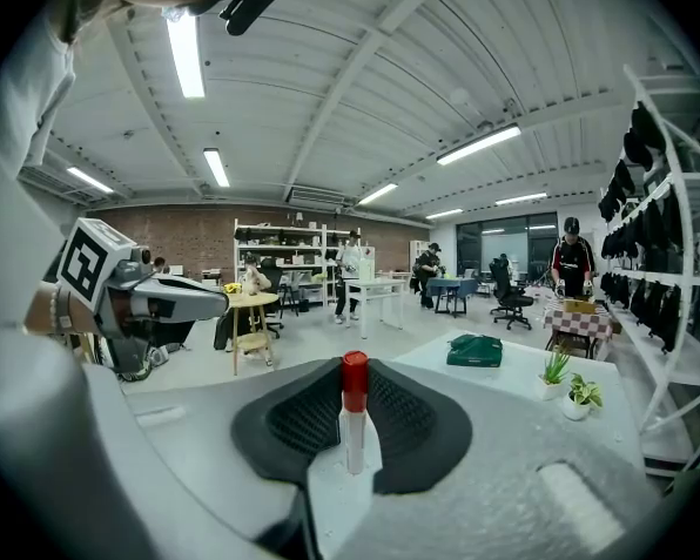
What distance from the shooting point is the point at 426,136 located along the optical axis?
6.340ft

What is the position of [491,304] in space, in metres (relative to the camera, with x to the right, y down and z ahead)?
(3.435, 0.627, 3.611)

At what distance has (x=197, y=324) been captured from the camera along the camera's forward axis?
2534mm

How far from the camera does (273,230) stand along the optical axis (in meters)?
3.712

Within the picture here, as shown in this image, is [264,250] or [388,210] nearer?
[264,250]

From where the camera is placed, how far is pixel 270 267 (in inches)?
100.10

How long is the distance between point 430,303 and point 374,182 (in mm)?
2921

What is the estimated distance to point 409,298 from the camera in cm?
475.8

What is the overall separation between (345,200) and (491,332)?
166.96 inches

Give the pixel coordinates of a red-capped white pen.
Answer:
(352, 416)

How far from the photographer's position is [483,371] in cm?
37.9

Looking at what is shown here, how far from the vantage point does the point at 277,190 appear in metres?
3.698

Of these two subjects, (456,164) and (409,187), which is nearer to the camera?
(456,164)

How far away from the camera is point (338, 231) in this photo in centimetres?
424.4

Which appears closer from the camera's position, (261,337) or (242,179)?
(261,337)

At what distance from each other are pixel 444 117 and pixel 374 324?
124.54 inches

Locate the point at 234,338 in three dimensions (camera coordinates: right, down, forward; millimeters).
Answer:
(-1089, 558, 1475)

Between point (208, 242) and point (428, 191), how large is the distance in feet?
17.342
